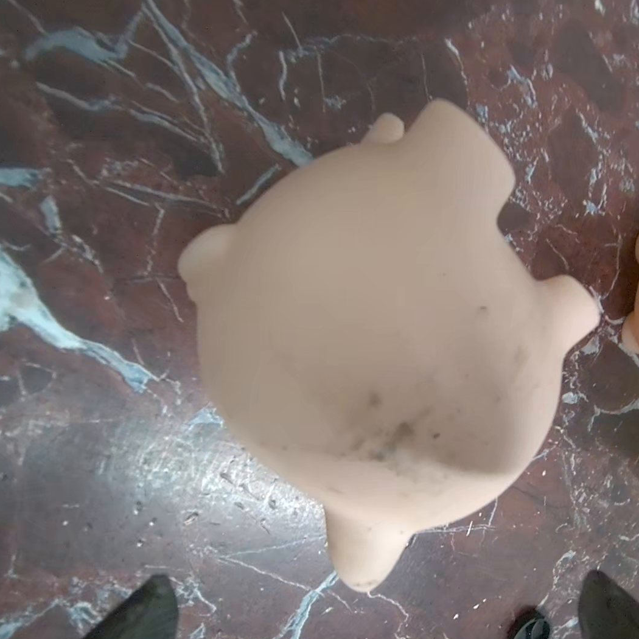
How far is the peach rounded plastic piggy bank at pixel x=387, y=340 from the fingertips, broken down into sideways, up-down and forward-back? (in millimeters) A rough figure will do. 2 millimetres to the right / 52 millimetres up / 18 millimetres forward
